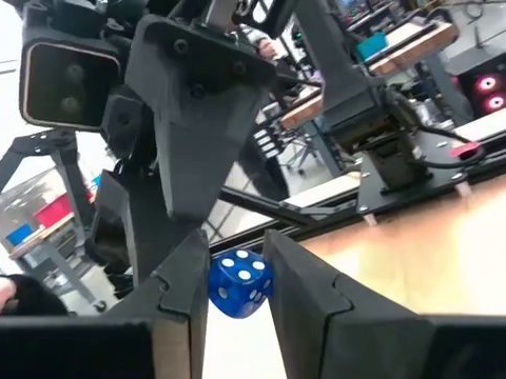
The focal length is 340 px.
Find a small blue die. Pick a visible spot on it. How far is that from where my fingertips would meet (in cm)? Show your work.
Where the fingertips would meet: at (240, 246), depth: about 10.9 cm
Small blue die: at (239, 284), depth: about 8.7 cm
Forward = object depth - fingertip depth = 8.7 - 10.9 = -2.2 cm
Right of the fingertips: about -0.2 cm
Down from the fingertips: about 0.6 cm
Straight-line distance = sqrt(forward^2 + right^2 + down^2) = sqrt((-2.2)^2 + (-0.2)^2 + 0.6^2) = 2.3 cm
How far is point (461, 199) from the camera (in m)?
0.379
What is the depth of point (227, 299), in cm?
8.9
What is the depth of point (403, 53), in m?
1.400
